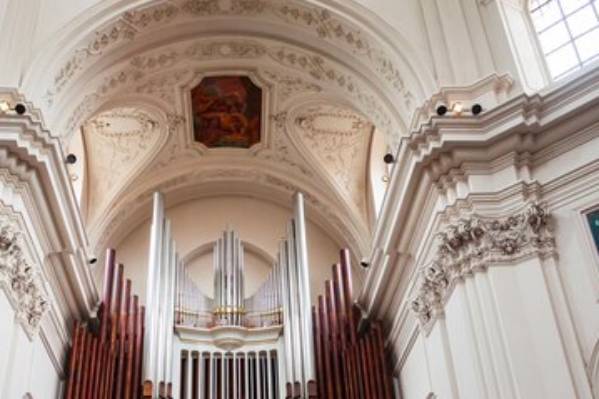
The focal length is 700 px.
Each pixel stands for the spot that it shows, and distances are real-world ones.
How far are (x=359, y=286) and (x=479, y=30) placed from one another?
23.0 ft

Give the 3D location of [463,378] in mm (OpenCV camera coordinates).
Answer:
(2160, 2379, 9402)

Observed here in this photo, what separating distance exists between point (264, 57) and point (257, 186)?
4687 millimetres

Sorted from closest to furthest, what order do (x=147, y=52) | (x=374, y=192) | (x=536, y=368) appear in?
(x=536, y=368) < (x=147, y=52) < (x=374, y=192)

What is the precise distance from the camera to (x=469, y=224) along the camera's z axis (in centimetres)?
981

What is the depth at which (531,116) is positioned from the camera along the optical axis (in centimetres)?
1015

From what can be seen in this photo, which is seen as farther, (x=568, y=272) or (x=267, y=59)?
(x=267, y=59)

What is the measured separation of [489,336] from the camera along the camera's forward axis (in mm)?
9089

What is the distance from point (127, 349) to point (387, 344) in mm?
5212

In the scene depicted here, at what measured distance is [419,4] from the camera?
12774mm

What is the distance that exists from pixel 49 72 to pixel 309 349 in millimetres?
6959

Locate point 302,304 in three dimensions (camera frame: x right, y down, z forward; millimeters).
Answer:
(60, 2155, 14265)

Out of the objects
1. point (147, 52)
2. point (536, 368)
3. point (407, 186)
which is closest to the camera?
point (536, 368)

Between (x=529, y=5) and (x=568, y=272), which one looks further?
(x=529, y=5)

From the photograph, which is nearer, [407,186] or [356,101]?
[407,186]

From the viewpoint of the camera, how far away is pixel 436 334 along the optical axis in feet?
35.0

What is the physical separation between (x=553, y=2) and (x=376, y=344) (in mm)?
6790

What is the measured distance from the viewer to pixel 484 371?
897cm

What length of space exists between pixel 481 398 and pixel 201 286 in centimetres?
932

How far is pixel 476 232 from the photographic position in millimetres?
9752

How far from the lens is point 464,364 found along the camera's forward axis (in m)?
9.42

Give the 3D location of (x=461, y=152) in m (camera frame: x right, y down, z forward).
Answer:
(2.30, -0.65, 10.34)

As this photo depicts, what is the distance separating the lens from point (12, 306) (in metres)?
9.63
